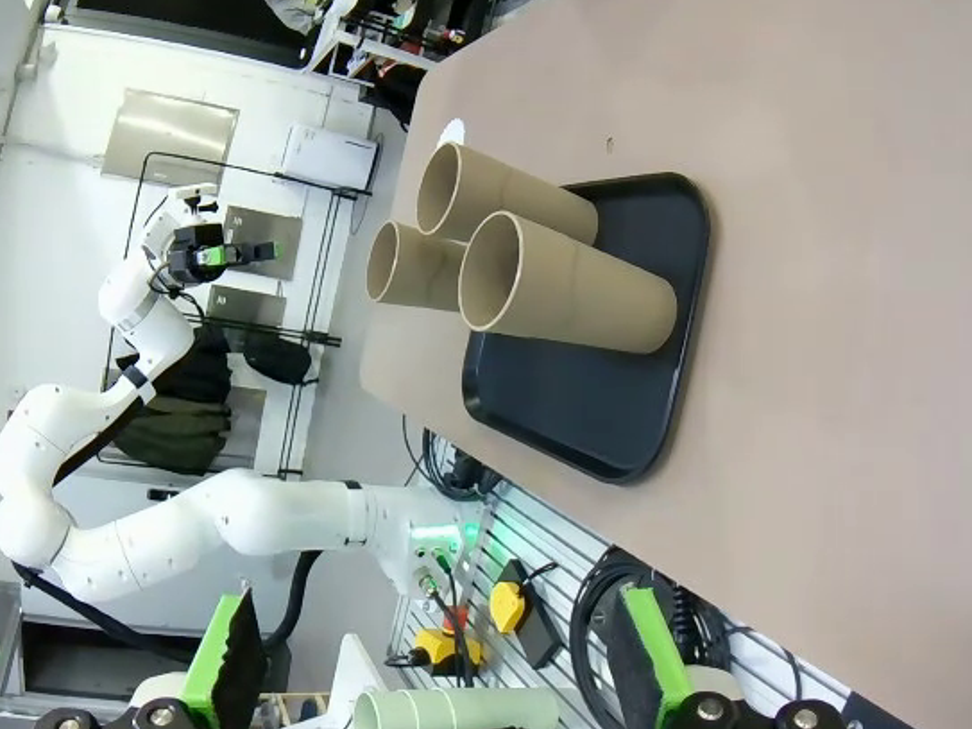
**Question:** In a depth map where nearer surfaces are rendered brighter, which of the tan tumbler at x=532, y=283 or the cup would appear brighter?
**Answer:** the tan tumbler

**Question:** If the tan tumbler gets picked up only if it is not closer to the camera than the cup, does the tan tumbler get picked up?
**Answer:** no

